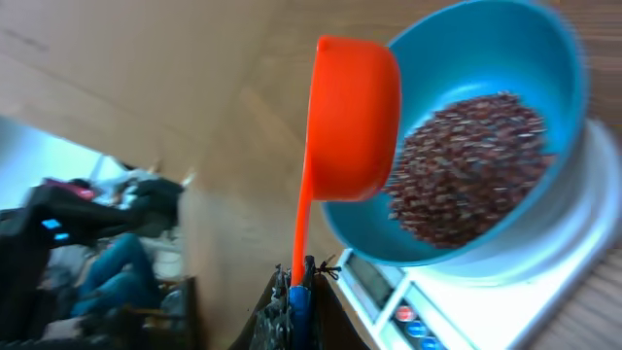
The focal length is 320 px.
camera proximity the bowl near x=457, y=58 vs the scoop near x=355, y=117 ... the scoop
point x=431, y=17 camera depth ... 21.1 centimetres
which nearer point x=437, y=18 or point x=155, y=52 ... point x=437, y=18
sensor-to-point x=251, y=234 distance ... 52.3 centimetres
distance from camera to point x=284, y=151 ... 54.5 centimetres
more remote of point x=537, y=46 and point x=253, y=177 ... point x=253, y=177
